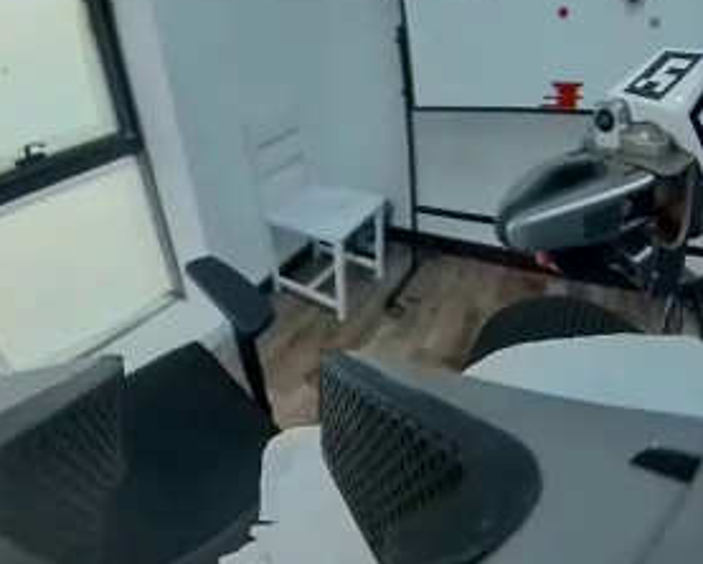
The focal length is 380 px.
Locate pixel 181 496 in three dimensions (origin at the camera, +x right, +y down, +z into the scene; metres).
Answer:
(-0.278, 0.415, 0.660)

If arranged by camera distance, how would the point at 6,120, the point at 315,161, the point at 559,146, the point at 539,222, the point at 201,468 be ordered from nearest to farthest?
the point at 539,222
the point at 201,468
the point at 6,120
the point at 559,146
the point at 315,161

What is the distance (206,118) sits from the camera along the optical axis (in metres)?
1.223

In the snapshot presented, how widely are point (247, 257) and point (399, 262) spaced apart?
0.783 meters

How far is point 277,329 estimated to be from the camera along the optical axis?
1.685 meters

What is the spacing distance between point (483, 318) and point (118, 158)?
1.596 meters

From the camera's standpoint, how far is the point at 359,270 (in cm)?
200.4

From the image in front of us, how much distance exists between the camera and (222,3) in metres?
1.110

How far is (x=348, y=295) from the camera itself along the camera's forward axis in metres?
1.852

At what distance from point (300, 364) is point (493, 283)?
37.10 inches

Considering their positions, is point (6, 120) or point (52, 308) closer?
point (6, 120)

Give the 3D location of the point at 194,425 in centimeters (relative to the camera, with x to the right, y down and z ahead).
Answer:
(-30.7, 31.8, 77.8)

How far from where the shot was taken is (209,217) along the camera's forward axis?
1.354 metres

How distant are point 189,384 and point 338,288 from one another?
0.853m

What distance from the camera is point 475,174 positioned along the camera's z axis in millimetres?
1753

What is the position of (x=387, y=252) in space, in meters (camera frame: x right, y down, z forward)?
(0.188, -0.150, 2.117)

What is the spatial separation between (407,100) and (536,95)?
464 millimetres

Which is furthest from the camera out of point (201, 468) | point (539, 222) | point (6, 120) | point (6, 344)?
point (6, 344)

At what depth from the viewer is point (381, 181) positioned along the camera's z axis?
2.006 metres

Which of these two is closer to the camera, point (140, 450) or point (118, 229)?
point (140, 450)

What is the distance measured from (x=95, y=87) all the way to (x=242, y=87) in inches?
23.14

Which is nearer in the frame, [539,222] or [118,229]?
[539,222]

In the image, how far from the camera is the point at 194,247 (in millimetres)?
1433
